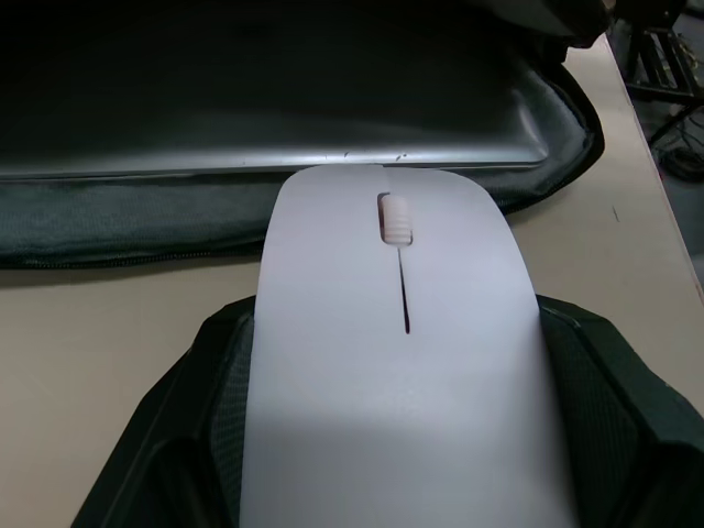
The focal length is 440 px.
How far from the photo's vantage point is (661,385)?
0.06 m

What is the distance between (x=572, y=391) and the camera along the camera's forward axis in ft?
0.24

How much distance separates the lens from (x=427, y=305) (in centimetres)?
8.3

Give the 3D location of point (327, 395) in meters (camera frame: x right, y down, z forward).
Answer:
(-0.004, 0.022, 0.073)

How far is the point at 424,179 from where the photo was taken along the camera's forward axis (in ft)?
0.35

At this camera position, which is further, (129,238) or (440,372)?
(129,238)

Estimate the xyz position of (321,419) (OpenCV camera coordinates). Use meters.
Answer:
(-0.005, 0.026, 0.071)

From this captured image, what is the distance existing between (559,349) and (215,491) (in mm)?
62

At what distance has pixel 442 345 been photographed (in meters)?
0.08

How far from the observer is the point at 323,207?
98 millimetres

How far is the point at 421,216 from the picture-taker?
9.6 cm

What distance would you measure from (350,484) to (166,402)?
0.03m

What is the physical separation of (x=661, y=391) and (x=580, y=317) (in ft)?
0.06

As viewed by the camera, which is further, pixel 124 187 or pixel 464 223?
pixel 124 187

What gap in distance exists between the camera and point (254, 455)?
0.227ft

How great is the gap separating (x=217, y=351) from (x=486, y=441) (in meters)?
0.05

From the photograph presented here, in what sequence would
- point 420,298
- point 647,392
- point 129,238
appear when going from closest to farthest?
point 647,392 < point 420,298 < point 129,238

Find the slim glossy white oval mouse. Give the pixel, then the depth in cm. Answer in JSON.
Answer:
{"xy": [398, 364], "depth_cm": 7.7}
